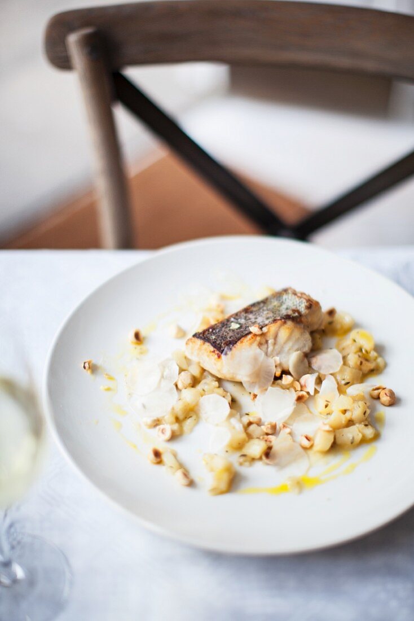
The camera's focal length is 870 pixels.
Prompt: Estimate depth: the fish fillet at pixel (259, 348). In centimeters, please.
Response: 60.5cm.

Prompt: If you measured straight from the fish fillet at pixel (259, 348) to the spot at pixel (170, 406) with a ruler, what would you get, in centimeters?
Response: 7.6cm.

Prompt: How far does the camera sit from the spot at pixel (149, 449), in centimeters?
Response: 55.8cm.

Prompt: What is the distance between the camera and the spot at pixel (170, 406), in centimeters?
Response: 57.9cm.

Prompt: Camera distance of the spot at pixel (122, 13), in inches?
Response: 31.2in.

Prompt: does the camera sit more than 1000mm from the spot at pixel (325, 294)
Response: No.

